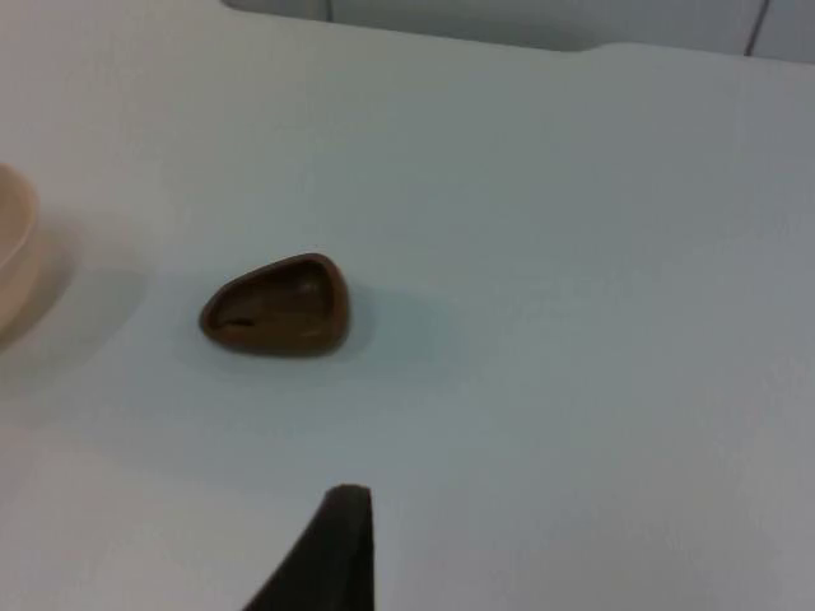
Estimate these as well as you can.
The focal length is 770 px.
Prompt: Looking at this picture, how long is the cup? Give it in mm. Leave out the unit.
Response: 93

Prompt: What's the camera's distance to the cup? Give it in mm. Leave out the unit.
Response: 506

